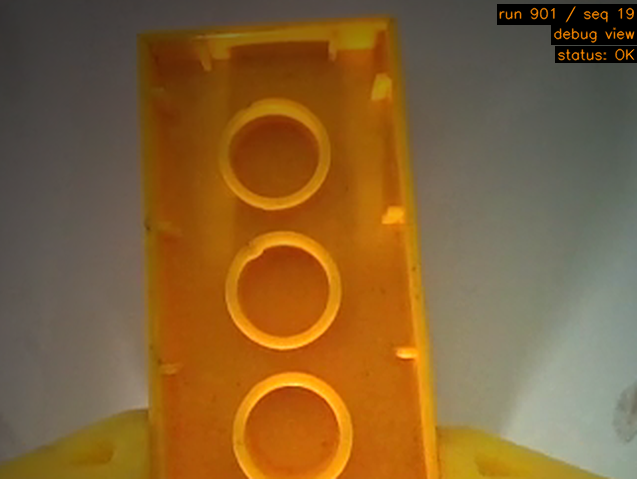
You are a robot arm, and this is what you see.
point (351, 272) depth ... 9 cm.
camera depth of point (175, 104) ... 9 cm.
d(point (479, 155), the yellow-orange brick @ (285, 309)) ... 3 cm.
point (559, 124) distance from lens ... 10 cm.
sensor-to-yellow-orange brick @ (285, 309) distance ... 9 cm.
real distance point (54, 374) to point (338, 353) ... 4 cm.
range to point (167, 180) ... 9 cm.
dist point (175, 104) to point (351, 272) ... 3 cm.
